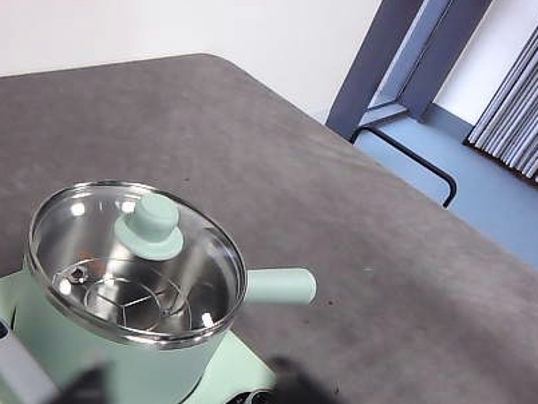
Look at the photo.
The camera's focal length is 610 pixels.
Camera distance of the steamer located at (134, 273)?
a) 16 inches
b) 27 inches
a) 16 inches
Is the steamer located at (134, 273) leftwards compared to the claw?
a) Yes
b) No
a) Yes
